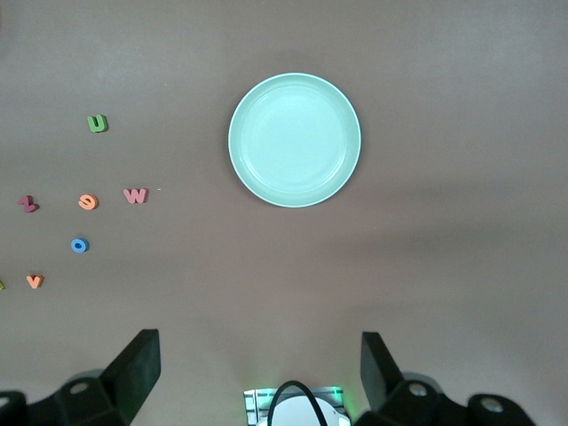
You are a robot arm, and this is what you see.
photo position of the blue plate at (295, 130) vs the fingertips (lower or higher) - higher
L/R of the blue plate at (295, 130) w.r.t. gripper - right
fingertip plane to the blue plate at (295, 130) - 38.6 cm
